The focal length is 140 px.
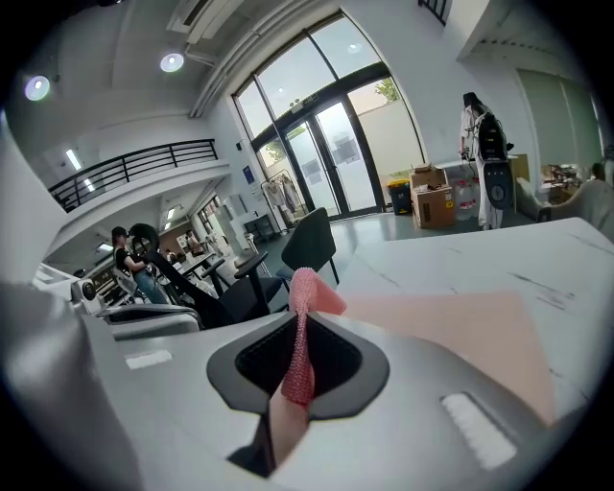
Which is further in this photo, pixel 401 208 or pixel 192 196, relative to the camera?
pixel 192 196

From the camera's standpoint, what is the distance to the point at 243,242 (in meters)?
4.455

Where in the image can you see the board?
(460,332)

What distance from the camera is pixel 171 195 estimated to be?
10.713 feet

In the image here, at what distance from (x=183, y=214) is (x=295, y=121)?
207.19 inches

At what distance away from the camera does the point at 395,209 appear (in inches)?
86.87

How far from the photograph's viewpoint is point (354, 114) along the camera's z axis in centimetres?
200.6

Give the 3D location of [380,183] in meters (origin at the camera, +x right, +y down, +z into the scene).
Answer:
(1.412, -1.080, 2.411)

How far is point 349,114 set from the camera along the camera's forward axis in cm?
204.4

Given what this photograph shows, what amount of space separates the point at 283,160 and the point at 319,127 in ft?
3.716

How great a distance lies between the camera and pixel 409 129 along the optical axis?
1.716 m

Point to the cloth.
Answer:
(302, 315)

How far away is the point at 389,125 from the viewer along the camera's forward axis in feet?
6.026

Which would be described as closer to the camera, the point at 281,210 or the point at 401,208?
the point at 401,208

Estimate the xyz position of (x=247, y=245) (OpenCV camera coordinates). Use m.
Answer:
(-1.753, 0.125, 4.401)

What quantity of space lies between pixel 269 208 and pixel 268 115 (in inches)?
90.53

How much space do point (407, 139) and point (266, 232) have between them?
12.602 ft

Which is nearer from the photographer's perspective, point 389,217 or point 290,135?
point 389,217

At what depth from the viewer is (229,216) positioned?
435.0 cm
